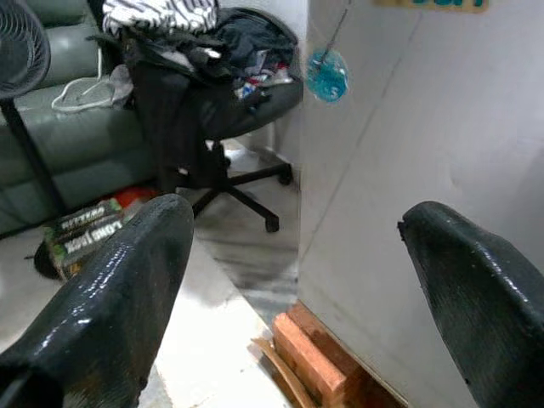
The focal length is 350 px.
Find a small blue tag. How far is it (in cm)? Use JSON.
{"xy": [327, 75], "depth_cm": 39.7}
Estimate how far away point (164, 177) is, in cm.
96.2
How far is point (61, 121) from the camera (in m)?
1.117
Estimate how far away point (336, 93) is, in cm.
39.9
